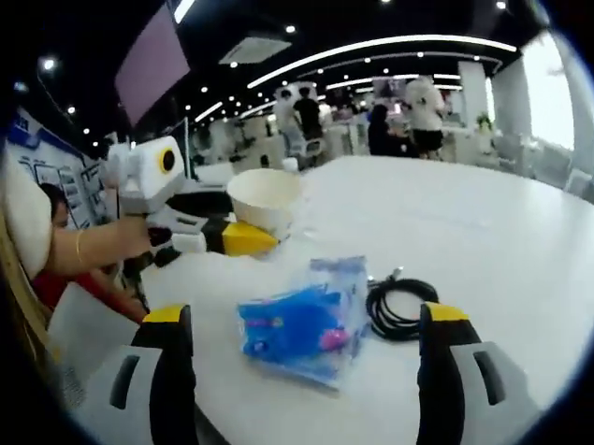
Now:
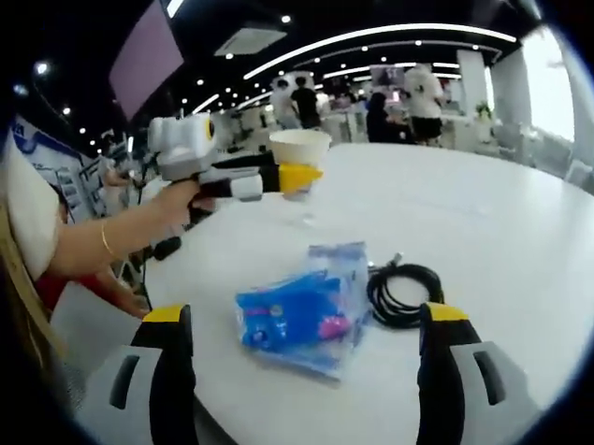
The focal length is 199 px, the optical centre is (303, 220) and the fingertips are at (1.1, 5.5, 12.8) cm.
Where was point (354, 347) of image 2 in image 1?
[352, 358]
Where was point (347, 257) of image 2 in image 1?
[347, 271]
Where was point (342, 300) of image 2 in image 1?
[342, 313]
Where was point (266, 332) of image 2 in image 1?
[267, 342]
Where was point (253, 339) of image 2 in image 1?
[254, 349]
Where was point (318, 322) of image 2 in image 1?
[319, 334]
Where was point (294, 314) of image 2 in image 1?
[295, 326]
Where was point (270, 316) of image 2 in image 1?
[272, 327]
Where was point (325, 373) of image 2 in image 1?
[326, 383]
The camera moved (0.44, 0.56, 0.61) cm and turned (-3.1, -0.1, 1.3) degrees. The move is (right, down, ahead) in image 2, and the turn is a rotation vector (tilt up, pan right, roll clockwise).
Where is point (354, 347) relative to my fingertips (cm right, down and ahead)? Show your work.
In image 1: (352, 358)
Lens distortion: too large to triangulate
Estimated depth ≈ 18.9 cm
Right of the camera ≈ 5.8 cm
Down from the camera ≈ 14.5 cm
Offset = (right, down, depth) − fingertips = (5.8, 14.5, 18.9) − (1.1, 5.5, 12.8) = (4.7, 9.0, 6.1) cm
Would the fingertips close on that exact spot? no
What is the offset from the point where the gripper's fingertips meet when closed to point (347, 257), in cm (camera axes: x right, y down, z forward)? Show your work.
In image 1: (347, 271)
Lens distortion: small
With the camera's turn undone = (347, 271) rotated by (3.1, 0.1, -1.3) degrees = (348, 259)
Shift in y = 259 − 257 = 2 px, too small to triangulate
Estimated depth ≈ 30.7 cm
Right of the camera ≈ 7.0 cm
Down from the camera ≈ 5.8 cm
Offset = (right, down, depth) − fingertips = (7.0, 5.8, 30.7) − (1.1, 5.5, 12.8) = (5.9, 0.3, 17.9) cm
Would the fingertips close on that exact spot? no
